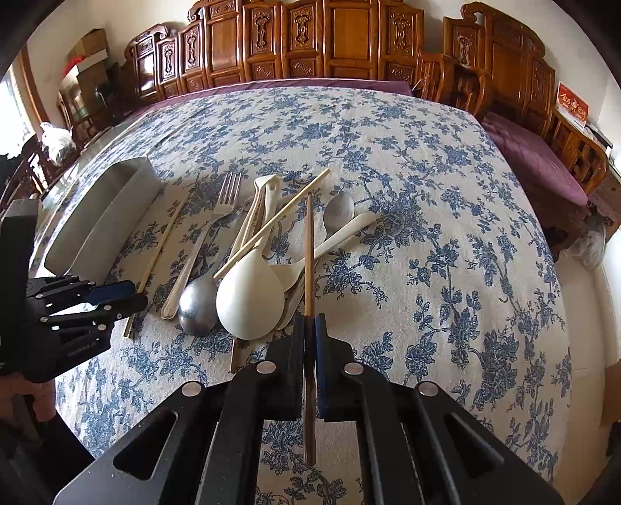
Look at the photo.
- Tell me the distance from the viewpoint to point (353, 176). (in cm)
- It's 27.1 centimetres away.
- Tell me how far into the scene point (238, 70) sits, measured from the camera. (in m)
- It's roughly 0.976 metres from the lens.
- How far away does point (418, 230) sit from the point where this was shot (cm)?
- Depth: 22.0 centimetres.
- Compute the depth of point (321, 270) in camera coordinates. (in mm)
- I'd say 203 millimetres.
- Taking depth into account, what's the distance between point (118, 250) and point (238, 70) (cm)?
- About 130.1 centimetres.
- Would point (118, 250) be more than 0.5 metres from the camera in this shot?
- No
